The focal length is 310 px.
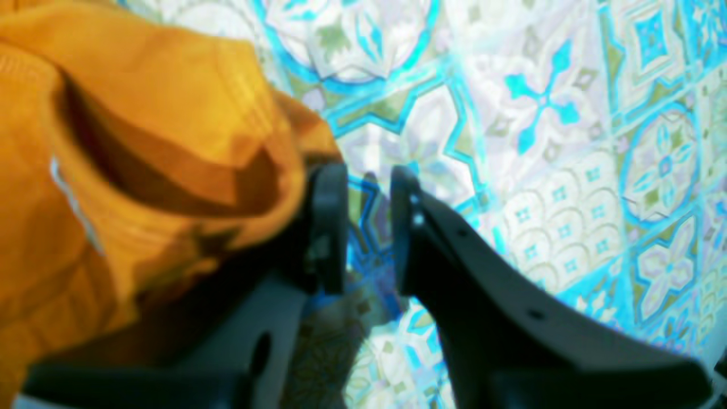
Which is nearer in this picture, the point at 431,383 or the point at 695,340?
the point at 431,383

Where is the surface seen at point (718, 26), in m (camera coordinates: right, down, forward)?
(0.245, -0.123, 0.208)

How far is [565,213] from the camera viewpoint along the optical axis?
0.675 ft

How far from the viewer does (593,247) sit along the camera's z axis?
0.221 meters

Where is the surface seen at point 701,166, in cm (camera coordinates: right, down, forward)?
(26.0, -3.0, 23.6)

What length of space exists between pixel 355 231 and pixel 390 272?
0.034 meters

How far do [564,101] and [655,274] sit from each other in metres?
0.177

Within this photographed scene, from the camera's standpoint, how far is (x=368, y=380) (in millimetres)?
191

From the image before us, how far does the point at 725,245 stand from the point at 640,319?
11.2 centimetres

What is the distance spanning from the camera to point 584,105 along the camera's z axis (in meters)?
0.189

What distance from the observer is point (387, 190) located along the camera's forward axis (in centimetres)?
16.5

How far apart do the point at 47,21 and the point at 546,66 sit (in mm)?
217

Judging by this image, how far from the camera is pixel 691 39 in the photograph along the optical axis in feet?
0.665

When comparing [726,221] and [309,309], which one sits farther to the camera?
[726,221]

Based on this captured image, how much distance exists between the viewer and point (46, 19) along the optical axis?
9.3 centimetres

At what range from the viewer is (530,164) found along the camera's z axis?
0.188m

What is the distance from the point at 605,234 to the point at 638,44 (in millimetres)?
125

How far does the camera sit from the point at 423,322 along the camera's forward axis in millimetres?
193

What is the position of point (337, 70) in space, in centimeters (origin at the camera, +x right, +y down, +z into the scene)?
(-1.2, -6.2, 14.2)

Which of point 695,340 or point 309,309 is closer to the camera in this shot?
point 309,309

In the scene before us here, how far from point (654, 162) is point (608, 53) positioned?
0.092 meters
